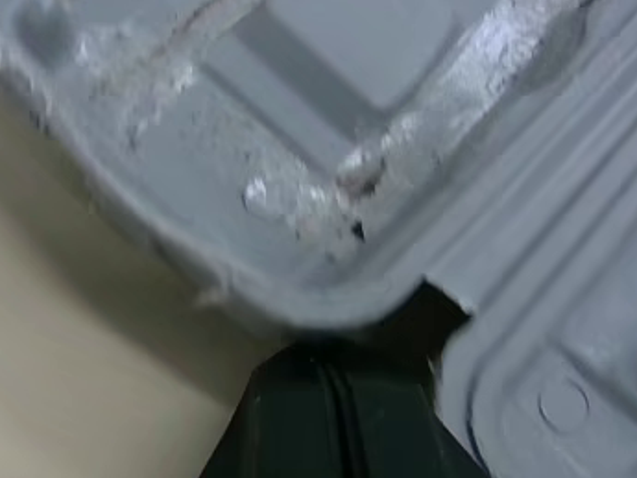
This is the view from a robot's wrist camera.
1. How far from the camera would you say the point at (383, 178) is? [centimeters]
That's 11.1 cm.
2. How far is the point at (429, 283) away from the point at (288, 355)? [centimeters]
roughly 1.9 cm
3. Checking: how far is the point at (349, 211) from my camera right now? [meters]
It's about 0.108 m away.
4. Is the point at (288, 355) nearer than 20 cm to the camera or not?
Yes
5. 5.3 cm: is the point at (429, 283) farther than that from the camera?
Yes
